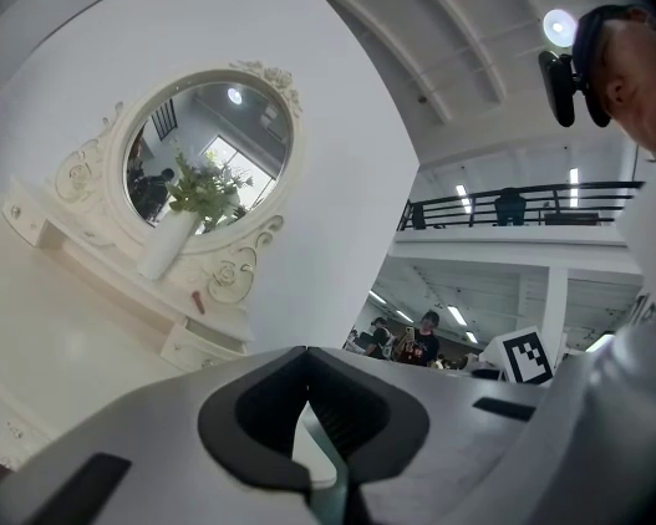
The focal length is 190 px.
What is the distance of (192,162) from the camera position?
11.73 inches

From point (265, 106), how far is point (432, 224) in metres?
3.44

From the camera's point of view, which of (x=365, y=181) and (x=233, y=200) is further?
(x=365, y=181)

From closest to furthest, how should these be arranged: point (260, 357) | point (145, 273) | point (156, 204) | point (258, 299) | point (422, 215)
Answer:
point (260, 357)
point (145, 273)
point (156, 204)
point (258, 299)
point (422, 215)

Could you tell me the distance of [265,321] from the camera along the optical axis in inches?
22.34

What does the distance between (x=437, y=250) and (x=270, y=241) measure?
9.298 ft

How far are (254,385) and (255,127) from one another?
682 mm

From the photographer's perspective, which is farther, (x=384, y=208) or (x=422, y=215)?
(x=422, y=215)

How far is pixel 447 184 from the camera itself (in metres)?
4.66

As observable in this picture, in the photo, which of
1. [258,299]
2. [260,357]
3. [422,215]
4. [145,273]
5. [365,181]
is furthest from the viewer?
[422,215]

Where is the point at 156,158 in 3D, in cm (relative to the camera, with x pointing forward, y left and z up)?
(34.5, 46.1, 28.5)

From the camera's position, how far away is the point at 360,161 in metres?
0.74

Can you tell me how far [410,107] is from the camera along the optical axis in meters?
3.63

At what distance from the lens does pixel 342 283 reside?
29.36 inches

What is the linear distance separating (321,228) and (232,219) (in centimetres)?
30.6

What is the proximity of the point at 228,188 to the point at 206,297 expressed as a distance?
0.986 feet

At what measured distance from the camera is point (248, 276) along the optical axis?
0.50 meters

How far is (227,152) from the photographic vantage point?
459mm

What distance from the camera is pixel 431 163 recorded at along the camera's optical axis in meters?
4.00

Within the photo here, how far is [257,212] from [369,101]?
0.82m

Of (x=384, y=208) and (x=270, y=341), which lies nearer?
(x=270, y=341)

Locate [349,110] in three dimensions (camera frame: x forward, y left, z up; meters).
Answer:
(0.680, -0.108, 0.660)

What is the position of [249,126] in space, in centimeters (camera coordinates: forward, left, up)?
(48.5, 24.2, 44.0)
